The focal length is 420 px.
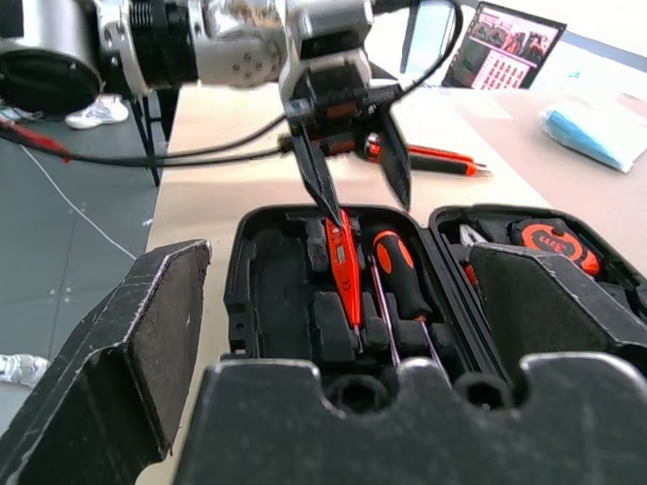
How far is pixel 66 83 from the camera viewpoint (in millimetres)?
248

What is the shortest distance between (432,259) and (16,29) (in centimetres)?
29.3

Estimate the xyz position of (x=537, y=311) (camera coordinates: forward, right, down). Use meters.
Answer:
(0.076, 0.038, 0.012)

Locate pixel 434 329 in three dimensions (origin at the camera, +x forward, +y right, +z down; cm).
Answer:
(26.1, 6.9, 5.3)

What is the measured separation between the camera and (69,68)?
0.244m

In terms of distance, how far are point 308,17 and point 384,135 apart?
0.105m

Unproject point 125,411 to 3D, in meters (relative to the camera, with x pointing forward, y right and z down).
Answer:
(0.061, -0.029, 0.025)

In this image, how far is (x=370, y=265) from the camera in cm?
30.5

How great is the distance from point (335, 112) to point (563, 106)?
0.568 metres

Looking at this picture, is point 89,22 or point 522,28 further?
point 522,28

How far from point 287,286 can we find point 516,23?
3.392ft

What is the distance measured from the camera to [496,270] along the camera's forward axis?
90 millimetres

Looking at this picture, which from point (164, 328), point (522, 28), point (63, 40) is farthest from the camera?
point (522, 28)

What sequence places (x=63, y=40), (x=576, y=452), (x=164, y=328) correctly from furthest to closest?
(x=63, y=40) > (x=164, y=328) > (x=576, y=452)

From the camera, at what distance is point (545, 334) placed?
0.240 feet

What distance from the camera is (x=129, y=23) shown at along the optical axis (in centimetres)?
26.1

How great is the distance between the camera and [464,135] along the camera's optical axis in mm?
569

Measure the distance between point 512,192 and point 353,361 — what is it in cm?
31.6

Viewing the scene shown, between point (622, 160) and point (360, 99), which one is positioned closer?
point (360, 99)

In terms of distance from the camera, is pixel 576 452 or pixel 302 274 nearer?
pixel 576 452

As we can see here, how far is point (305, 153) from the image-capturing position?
0.931 ft

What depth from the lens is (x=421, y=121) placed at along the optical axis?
0.591 metres

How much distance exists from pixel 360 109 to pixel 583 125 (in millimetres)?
435
